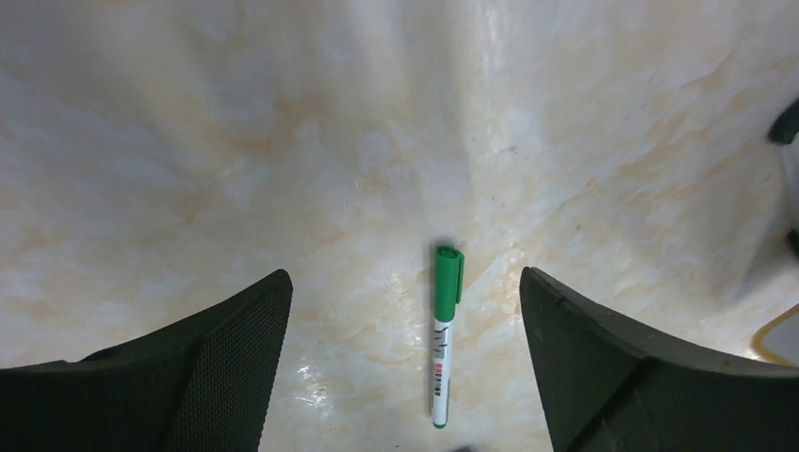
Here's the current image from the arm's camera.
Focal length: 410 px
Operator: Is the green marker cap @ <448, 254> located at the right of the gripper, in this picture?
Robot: yep
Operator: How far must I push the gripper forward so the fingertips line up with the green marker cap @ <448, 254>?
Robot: 0.032 metres
